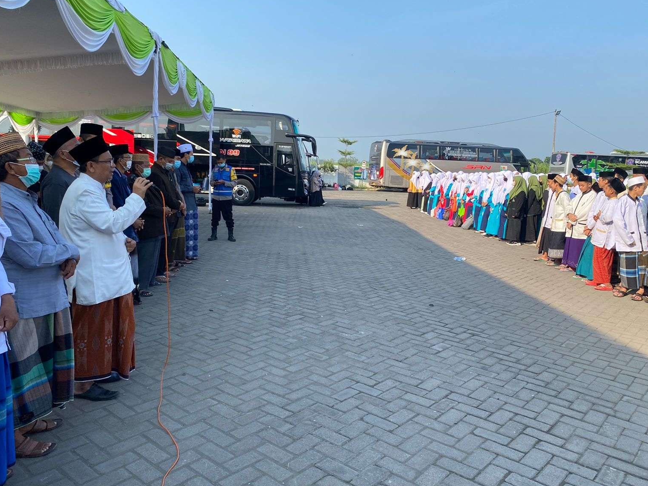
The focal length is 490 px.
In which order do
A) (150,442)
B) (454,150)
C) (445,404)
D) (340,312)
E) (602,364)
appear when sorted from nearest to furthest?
(150,442)
(445,404)
(602,364)
(340,312)
(454,150)

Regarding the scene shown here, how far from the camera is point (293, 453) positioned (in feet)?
9.16

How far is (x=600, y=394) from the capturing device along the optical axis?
3735mm

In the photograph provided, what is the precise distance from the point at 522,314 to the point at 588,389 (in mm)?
2081

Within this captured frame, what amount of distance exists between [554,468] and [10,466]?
286cm

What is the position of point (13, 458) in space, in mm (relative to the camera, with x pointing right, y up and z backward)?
(-1503, -1044, -2359)

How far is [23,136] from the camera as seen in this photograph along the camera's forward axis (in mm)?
12125

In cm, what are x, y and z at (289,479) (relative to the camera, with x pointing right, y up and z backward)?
(-18, -124, -255)

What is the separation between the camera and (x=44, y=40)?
6.22 metres

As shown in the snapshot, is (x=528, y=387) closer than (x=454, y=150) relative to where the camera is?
Yes

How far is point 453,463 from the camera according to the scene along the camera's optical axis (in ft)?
9.05

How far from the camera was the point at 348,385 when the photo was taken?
369 cm

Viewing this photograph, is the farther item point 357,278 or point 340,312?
point 357,278

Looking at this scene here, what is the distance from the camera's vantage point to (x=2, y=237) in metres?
2.21

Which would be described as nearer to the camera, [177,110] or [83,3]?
[83,3]

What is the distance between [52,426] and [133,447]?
589mm

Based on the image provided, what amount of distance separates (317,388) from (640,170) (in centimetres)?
636

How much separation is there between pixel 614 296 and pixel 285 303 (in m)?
4.77

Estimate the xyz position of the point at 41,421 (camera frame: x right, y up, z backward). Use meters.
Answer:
(-1.71, -1.08, -2.95)

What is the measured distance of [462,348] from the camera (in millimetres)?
4581

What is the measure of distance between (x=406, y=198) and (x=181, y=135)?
1379 cm

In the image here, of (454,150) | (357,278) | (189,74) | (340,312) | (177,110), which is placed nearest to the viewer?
(340,312)

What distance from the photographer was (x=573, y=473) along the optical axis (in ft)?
8.87
